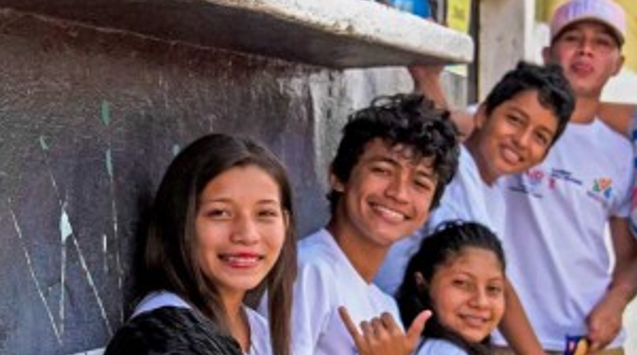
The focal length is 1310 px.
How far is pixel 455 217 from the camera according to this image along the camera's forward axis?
3.73 metres

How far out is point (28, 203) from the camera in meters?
2.57

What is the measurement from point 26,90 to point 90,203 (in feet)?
1.06

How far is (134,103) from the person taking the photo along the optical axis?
2971 millimetres

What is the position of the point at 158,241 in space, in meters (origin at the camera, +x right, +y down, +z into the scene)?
(-0.35, 0.14, 2.88)

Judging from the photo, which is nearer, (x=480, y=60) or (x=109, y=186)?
(x=109, y=186)

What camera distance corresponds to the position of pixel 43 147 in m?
2.61

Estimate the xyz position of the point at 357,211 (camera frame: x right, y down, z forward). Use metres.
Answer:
(0.10, 0.09, 3.31)

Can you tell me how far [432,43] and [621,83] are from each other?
5.26 meters

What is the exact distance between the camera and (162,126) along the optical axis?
3.10 m

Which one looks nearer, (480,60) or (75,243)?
(75,243)

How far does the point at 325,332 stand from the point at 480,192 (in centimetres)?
88

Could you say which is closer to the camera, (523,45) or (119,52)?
(119,52)

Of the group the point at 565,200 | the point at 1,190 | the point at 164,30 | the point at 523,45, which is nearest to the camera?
the point at 1,190

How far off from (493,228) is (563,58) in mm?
682

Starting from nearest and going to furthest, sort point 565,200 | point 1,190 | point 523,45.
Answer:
point 1,190 < point 565,200 < point 523,45

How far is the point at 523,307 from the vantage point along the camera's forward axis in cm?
413

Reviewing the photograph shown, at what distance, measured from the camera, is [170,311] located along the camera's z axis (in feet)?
7.98

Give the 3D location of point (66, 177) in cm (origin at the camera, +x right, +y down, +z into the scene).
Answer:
(-52, 0, 269)

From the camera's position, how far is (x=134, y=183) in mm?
2960

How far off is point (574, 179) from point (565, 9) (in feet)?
1.91

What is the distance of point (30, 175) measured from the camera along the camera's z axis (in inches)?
101

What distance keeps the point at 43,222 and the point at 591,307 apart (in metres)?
2.16
